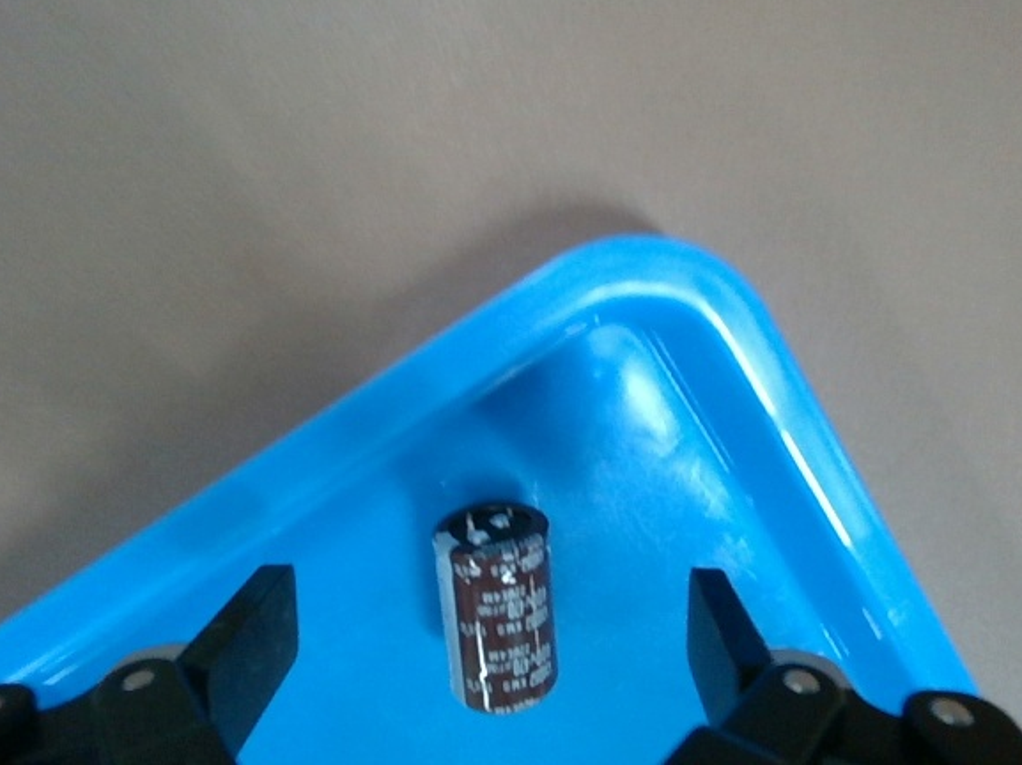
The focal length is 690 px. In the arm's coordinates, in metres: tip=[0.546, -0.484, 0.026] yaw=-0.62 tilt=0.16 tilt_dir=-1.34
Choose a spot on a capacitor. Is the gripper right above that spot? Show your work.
Capacitor: pixel (495, 610)
Spot straight below the gripper: (491, 596)
Offset right in the image ≈ 0.002 m
Offset up in the image ≈ -0.004 m
Image right, in the arm's axes = (cos(yaw), sin(yaw)) = (cos(-0.62), sin(-0.62)) = (0.814, -0.581)
Image up, in the arm's axes = (-sin(yaw), cos(yaw)) = (0.581, 0.814)
Move = offset right × image right + offset up × image up = 0.002 × (0.814, -0.581) + (-0.004) × (0.581, 0.814) = (-0.001, -0.004) m
Goal = tip + move = (0.546, -0.484) + (-0.001, -0.004) = (0.545, -0.488) m
Length of the move = √((-0.001)² + (-0.004)²) = 0.004 m
Lined up (within 0.02 m)? 0.004 < 0.02, so yes
